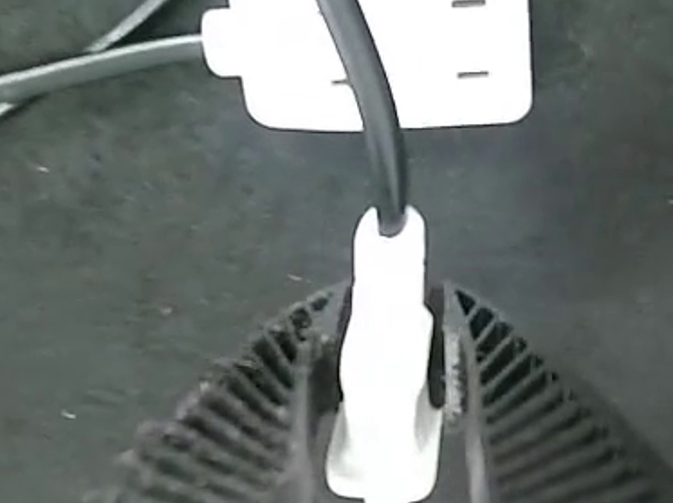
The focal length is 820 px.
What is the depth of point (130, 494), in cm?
8.9
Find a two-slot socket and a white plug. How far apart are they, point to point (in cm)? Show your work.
Two-slot socket: pixel (415, 33), depth: about 13.6 cm
White plug: pixel (383, 359), depth: about 11.9 cm
Gap in the image plane: about 5.1 cm
Depth gap = 13.6 - 11.9 = 1.7 cm
Straight-line distance = sqrt(gap in the image plane^2 + depth gap^2) = sqrt(5.1^2 + 1.7^2) = 5.4 cm
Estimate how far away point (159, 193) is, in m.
0.166
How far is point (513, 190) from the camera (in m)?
0.166
